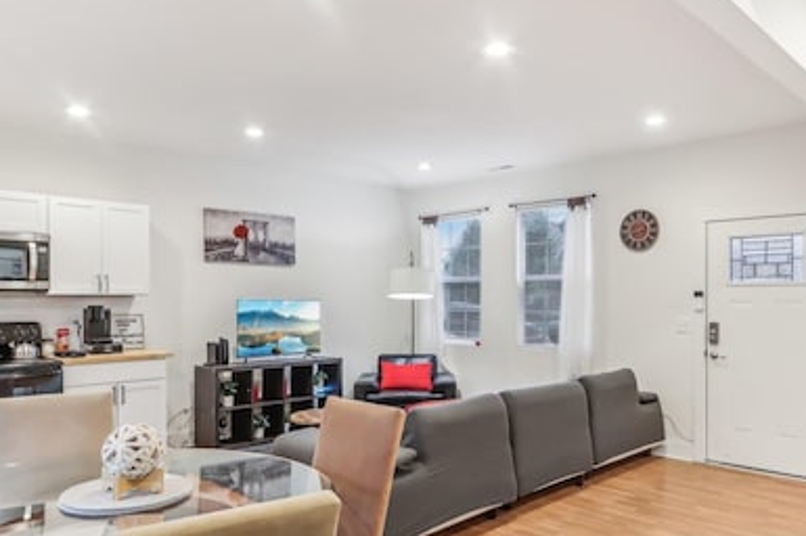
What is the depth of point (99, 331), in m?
5.070
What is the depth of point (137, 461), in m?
2.070
